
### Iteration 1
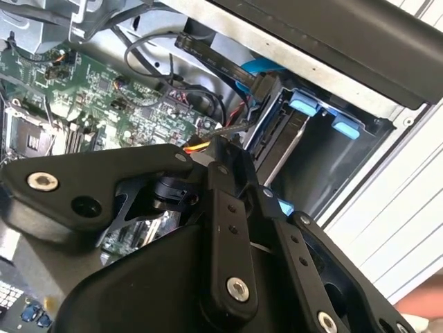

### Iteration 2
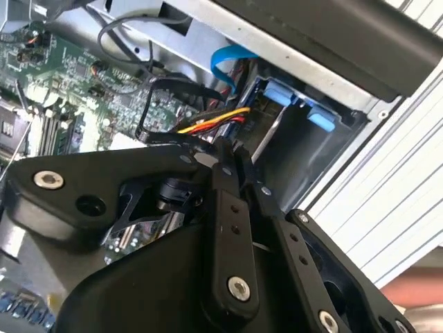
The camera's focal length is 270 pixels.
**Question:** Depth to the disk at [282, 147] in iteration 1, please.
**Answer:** Around 188 millimetres.

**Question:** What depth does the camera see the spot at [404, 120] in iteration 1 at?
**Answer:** The camera is 152 millimetres from the spot at [404, 120] in iteration 1.

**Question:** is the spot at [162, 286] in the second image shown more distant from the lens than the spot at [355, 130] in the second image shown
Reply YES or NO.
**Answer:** NO.

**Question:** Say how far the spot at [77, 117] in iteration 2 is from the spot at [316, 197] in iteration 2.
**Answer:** Best guess: 294 millimetres.

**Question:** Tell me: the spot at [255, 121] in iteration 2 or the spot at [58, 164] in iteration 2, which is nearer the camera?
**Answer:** It's the spot at [58, 164] in iteration 2.

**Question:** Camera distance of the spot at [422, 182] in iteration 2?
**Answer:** Approximately 348 millimetres.

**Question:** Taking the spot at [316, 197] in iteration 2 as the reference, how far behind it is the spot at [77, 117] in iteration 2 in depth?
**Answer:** Around 151 millimetres deeper.

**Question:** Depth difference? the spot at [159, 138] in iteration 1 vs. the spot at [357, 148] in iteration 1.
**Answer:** Just about 152 millimetres.

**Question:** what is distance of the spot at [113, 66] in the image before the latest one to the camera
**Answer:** It's about 317 millimetres away.

